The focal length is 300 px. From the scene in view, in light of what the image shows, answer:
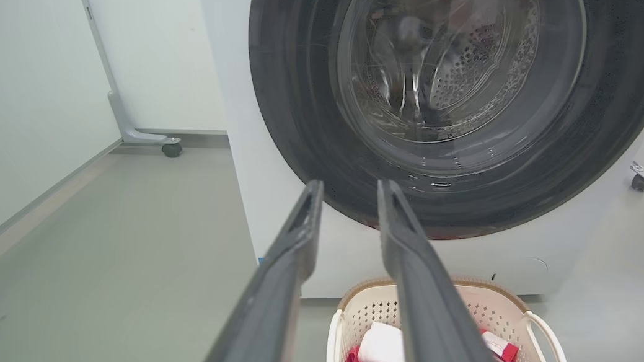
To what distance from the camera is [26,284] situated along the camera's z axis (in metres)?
0.711

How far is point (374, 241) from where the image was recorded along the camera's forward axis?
528mm

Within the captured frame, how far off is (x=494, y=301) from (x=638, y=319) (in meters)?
0.450

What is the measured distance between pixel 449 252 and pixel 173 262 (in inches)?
25.41

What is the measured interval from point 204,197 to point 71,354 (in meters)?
0.489

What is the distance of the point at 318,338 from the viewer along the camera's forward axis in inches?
23.29

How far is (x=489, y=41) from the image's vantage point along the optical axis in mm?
370

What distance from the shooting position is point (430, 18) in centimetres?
36.4

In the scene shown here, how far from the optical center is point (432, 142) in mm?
445

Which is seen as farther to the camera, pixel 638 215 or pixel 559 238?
pixel 638 215

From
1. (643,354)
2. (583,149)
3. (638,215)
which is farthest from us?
(638,215)

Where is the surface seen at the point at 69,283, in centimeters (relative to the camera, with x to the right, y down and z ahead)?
(-57.4, 23.4, 71.2)

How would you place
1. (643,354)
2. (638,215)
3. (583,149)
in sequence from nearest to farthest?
1. (583,149)
2. (643,354)
3. (638,215)

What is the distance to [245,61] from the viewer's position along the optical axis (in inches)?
15.39

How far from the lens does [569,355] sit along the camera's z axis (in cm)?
53.2

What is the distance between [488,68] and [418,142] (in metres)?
0.138

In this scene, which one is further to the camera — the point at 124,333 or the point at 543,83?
the point at 124,333

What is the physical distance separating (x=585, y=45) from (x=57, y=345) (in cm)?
98.8

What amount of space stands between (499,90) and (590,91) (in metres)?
0.108

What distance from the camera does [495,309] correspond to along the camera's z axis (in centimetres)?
47.4

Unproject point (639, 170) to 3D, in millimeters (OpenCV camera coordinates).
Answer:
(1149, -37, 955)

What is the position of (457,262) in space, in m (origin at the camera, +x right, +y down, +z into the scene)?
(0.253, 0.153, 0.543)

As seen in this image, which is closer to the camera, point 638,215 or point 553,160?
point 553,160
